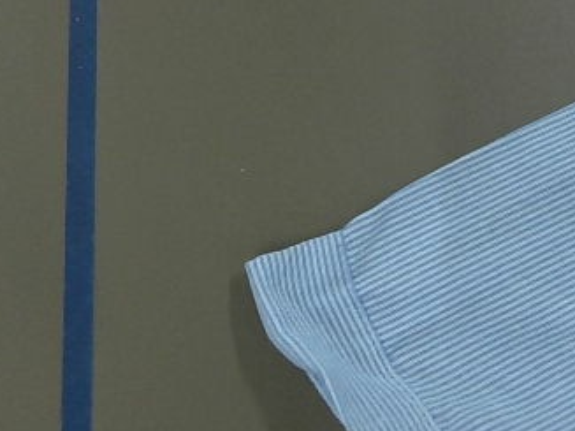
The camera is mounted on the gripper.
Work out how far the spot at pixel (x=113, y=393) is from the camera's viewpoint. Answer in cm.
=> 28.3 centimetres, roughly.
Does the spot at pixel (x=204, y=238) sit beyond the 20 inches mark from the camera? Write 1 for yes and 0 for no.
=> 0
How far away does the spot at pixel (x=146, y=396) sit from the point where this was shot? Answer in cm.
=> Maybe 28.3 centimetres.
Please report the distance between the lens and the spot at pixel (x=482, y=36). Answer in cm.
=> It's roughly 31.4 centimetres from the lens.
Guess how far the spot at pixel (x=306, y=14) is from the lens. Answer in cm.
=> About 31.2 centimetres from the camera.
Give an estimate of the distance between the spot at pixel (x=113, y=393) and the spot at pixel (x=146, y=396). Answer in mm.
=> 11 millimetres or so.
